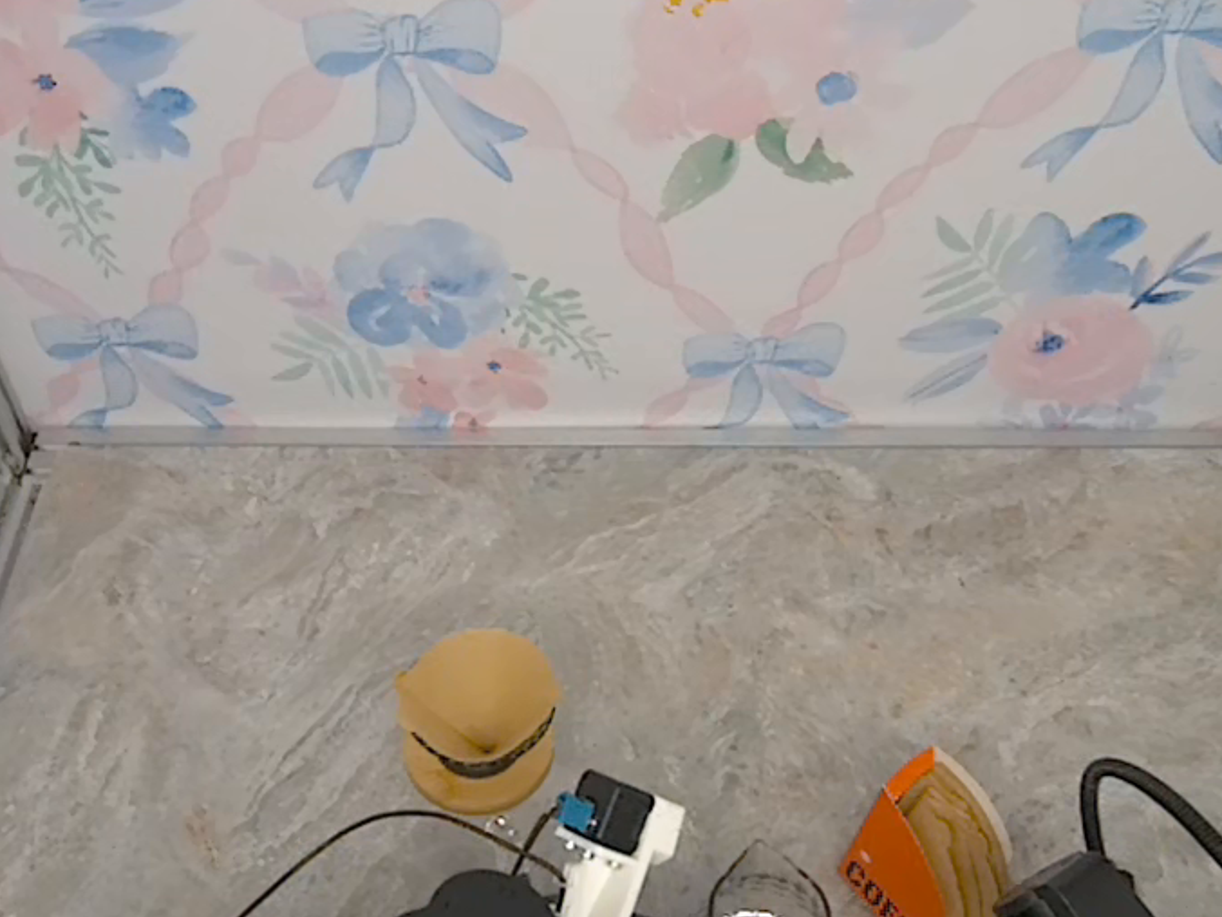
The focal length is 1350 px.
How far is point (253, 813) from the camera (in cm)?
100.2
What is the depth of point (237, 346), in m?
1.210
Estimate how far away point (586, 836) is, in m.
0.633
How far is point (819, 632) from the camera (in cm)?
111.6
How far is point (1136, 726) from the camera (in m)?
1.054
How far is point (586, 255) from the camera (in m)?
1.138
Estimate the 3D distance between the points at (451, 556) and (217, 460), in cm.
24.6
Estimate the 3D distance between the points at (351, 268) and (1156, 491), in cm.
74.3
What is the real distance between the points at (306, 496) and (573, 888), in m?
0.660
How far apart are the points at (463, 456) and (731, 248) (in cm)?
30.5
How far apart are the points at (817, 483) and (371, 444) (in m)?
0.412
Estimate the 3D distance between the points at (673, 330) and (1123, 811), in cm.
54.5
